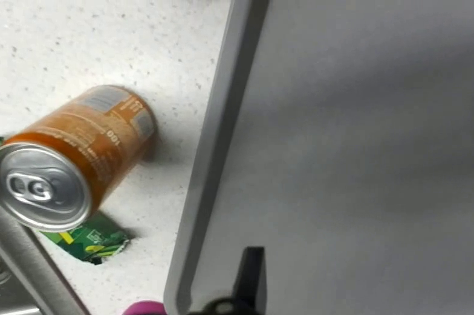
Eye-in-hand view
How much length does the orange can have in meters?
Around 0.109 m
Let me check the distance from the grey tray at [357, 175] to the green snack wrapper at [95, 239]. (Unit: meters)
Around 0.208 m
